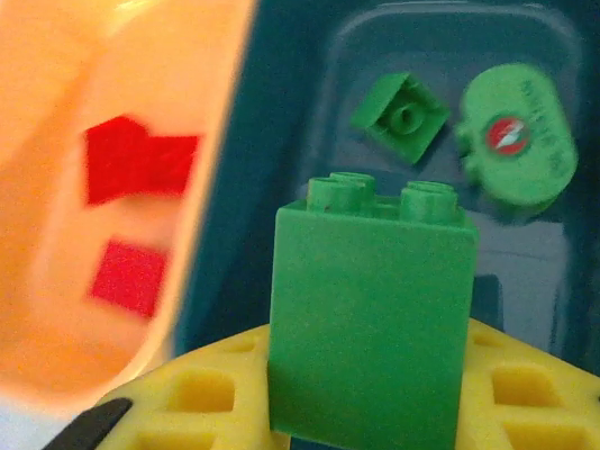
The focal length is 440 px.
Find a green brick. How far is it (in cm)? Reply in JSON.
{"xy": [373, 271], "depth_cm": 6.8}
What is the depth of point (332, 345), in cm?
7.0
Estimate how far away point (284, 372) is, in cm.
7.1
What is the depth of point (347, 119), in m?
0.238
